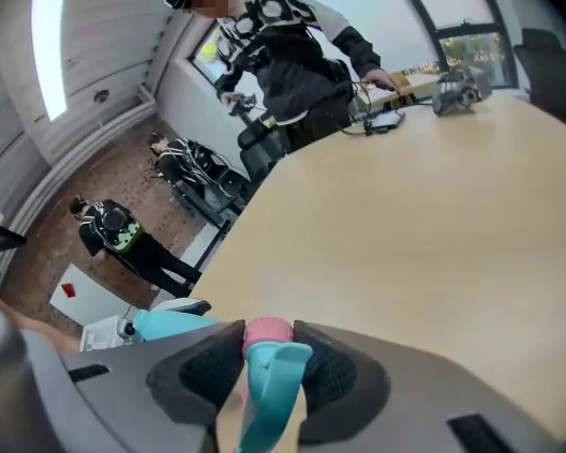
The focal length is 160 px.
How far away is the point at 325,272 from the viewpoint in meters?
0.23

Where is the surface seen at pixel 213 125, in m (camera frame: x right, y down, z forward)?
(-1.077, -1.652, 2.291)

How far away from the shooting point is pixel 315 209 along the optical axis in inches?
13.89

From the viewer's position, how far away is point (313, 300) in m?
0.21

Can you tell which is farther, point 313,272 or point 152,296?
point 152,296

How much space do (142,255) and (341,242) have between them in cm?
161.2

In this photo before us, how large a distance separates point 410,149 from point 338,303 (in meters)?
0.36

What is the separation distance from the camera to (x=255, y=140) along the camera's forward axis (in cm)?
137.8

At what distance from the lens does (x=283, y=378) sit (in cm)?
5.9

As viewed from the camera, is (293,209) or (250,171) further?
(250,171)

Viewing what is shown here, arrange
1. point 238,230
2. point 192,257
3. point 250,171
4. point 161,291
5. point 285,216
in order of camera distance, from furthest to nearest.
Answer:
point 192,257
point 161,291
point 250,171
point 238,230
point 285,216

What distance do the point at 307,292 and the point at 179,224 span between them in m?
2.76

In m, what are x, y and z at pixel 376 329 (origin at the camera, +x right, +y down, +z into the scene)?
(0.100, 0.104, 0.138)

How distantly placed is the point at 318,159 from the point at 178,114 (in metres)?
3.03

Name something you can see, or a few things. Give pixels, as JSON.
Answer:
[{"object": "bottle", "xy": [169, 325]}]

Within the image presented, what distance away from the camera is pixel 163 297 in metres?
1.95

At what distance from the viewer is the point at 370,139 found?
1.412 feet

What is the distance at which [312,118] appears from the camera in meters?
0.65
